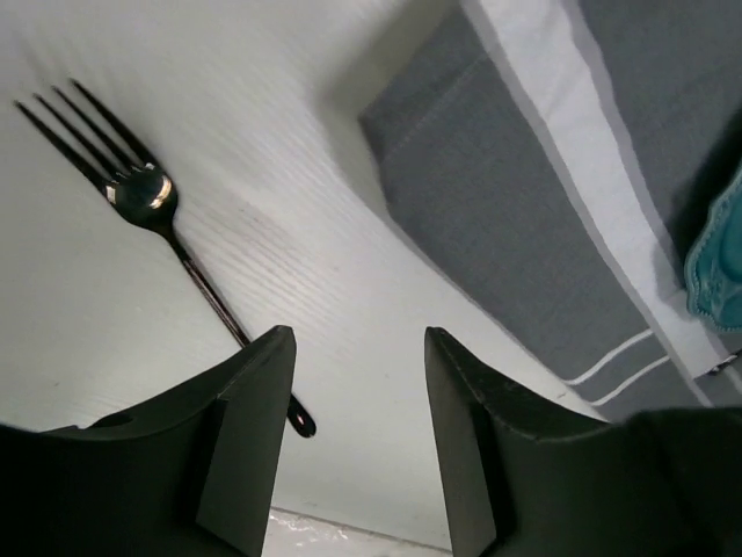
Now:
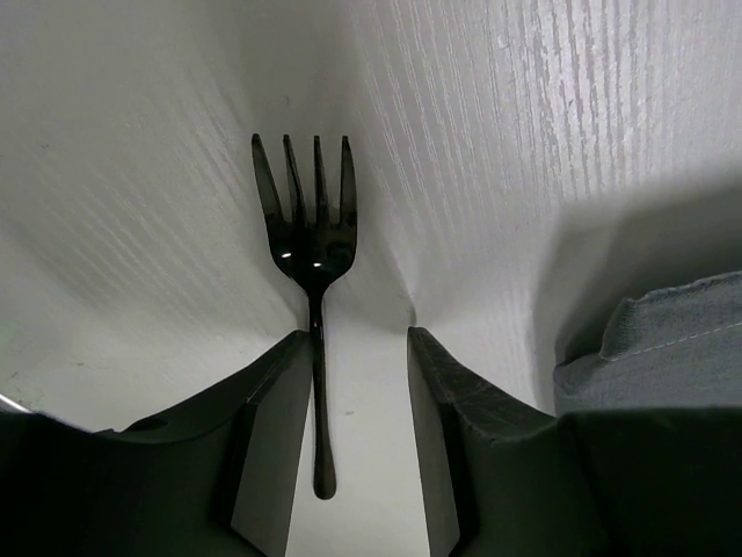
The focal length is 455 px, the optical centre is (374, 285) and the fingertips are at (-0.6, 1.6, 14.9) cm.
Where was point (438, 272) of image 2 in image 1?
[239, 164]
